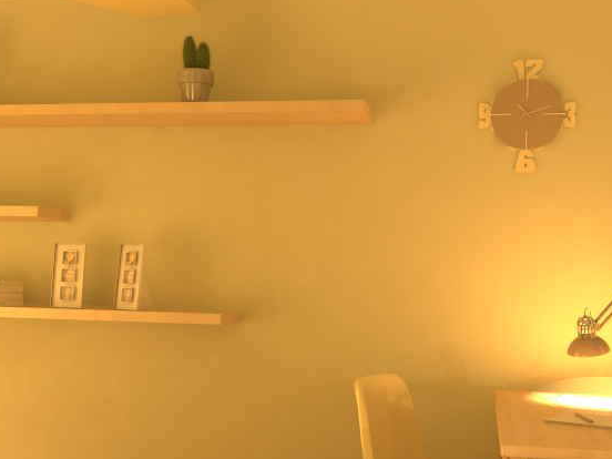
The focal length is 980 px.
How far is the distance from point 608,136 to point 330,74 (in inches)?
42.9

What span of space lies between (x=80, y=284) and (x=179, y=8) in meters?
1.16

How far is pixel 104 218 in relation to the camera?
4102 millimetres

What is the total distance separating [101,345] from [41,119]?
0.96m

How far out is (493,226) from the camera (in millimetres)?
3821

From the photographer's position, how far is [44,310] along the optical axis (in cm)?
380

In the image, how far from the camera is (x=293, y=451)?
3897mm

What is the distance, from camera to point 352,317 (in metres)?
3.89

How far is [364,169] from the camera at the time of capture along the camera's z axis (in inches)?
154

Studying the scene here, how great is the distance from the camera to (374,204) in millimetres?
3908

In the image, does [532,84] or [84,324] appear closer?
[532,84]

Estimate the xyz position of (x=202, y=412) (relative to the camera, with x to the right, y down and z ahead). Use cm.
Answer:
(-42, 75, 397)

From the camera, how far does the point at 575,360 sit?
3.73 meters

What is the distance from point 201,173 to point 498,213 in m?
1.20

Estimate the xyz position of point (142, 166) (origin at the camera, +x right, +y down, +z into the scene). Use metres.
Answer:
(-0.68, -0.26, 4.09)

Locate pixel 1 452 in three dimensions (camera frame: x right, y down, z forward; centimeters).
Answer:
(-130, 95, 412)

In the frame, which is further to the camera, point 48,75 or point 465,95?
point 48,75

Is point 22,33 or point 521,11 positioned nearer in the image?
point 521,11

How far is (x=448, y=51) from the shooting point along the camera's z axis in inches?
153

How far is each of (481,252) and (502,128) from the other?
481mm

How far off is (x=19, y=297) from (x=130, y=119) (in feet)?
2.86
